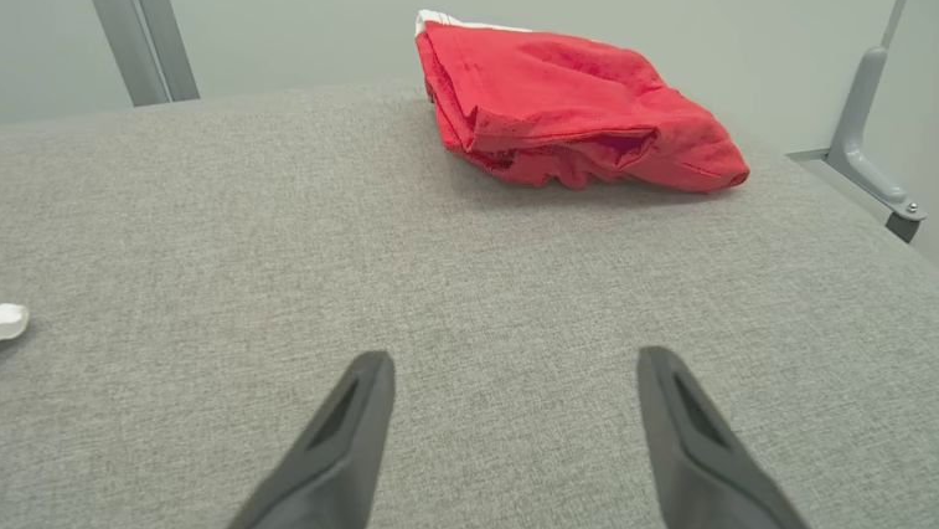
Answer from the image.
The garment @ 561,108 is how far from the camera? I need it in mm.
275mm
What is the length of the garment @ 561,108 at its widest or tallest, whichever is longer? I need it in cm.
15.5cm
